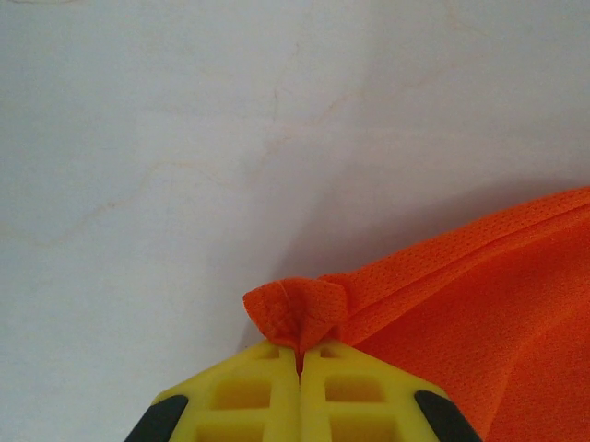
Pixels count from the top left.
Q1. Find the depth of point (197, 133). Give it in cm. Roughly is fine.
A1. 11 cm

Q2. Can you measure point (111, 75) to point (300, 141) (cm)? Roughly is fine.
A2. 6 cm

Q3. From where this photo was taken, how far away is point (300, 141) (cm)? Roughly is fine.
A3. 11 cm

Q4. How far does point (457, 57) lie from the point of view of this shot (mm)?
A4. 111 mm

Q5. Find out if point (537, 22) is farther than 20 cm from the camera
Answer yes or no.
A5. No

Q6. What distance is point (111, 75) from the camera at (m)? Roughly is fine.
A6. 0.11 m

